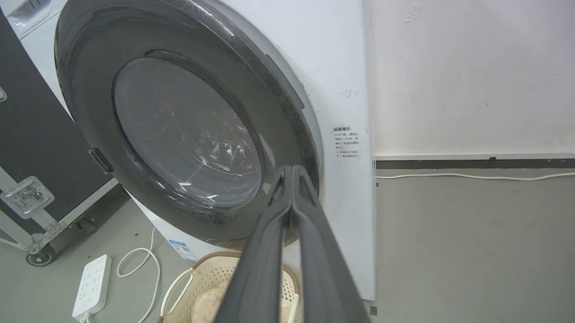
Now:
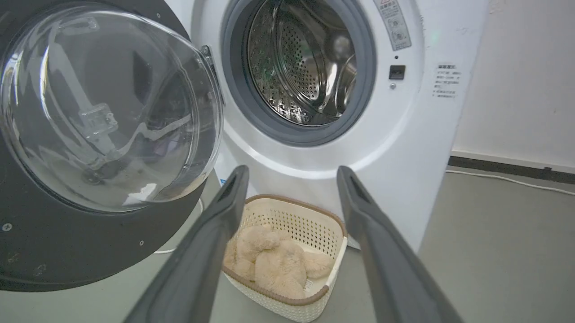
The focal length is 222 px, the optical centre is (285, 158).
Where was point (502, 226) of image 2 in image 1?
[458, 230]
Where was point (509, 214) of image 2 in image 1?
[463, 214]
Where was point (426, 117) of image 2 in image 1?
[338, 175]
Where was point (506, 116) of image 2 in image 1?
[443, 117]
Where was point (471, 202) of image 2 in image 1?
[426, 207]
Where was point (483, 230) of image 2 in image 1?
[441, 237]
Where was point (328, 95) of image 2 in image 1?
hidden
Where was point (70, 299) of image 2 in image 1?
out of view
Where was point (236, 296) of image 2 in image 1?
out of view
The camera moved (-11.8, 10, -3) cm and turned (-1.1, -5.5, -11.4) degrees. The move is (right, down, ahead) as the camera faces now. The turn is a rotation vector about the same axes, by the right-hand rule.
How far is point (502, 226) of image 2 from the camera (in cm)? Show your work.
Same point in image 1: (458, 230)
Lens distortion: too large to triangulate
Estimated depth ≈ 61.2 cm
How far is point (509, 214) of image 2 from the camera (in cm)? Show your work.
Same point in image 1: (463, 214)
Lens distortion: too large to triangulate
Estimated depth ≈ 63.9 cm
